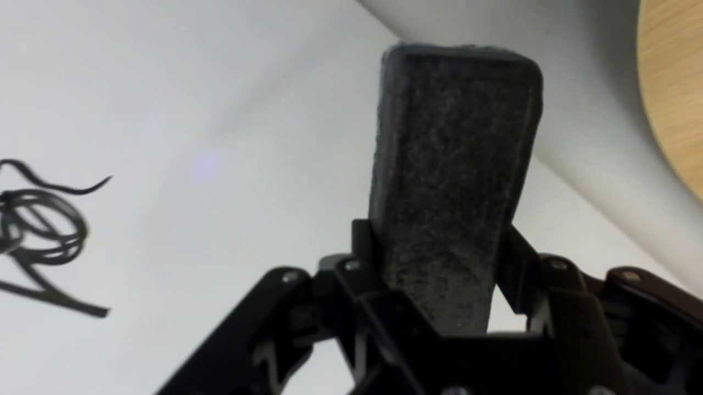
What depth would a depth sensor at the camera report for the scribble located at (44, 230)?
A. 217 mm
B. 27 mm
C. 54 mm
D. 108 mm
A
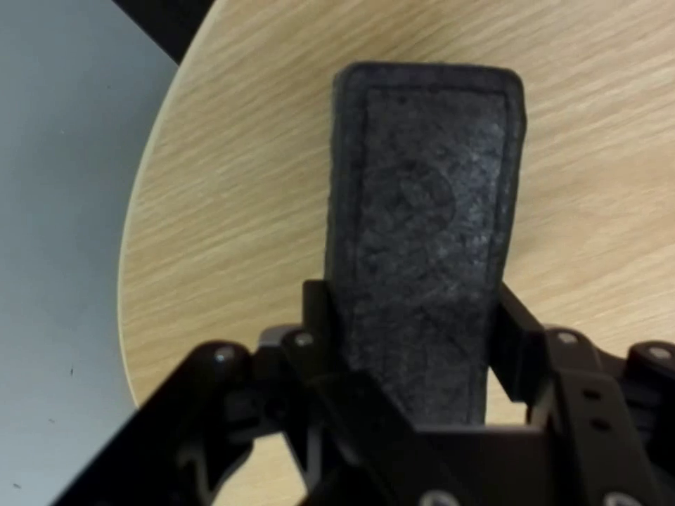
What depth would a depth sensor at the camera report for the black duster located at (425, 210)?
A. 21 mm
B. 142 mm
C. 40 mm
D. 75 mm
B
